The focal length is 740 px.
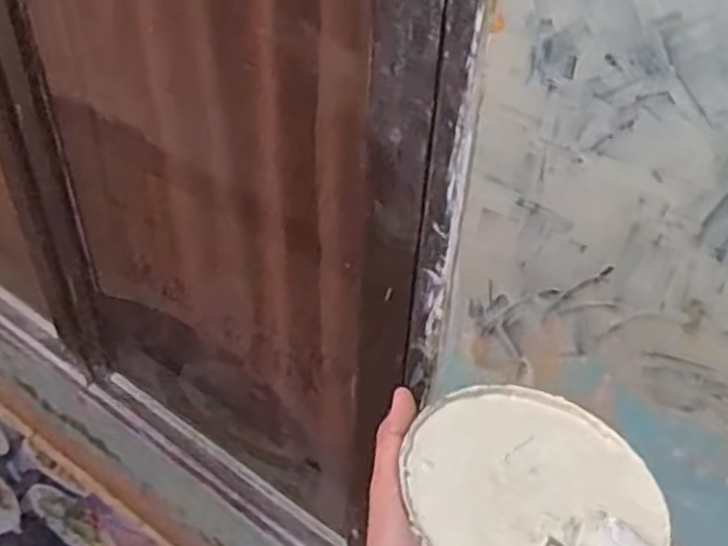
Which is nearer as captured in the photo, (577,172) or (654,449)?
(577,172)

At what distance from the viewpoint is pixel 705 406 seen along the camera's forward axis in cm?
58.6

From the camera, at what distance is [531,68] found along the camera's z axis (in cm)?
52.9

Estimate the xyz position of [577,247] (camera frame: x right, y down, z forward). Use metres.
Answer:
(0.175, -0.021, 0.591)

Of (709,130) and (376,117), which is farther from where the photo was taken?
(376,117)

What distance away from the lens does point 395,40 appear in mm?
611

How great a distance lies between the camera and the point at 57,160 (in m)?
1.145

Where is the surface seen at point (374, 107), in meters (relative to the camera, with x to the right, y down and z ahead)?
(0.011, -0.149, 0.660)

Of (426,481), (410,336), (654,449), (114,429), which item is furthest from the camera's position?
(114,429)

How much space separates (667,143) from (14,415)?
162.4cm

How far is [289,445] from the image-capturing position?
68.76 inches

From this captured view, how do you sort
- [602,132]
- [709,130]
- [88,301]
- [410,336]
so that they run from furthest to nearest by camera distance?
[88,301], [410,336], [602,132], [709,130]

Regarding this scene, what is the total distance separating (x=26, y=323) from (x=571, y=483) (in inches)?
56.40

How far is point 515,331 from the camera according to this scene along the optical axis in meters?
0.681

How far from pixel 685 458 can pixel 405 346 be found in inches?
12.04

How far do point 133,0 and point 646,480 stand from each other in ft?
3.499

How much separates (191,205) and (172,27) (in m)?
0.403

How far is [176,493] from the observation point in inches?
59.18

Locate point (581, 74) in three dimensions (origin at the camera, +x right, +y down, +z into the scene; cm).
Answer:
(15.5, -14.0, 50.9)

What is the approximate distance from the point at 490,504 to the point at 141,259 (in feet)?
3.920

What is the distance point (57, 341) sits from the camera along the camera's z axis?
1519mm

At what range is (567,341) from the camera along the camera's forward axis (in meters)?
0.649

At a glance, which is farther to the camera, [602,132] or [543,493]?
[602,132]
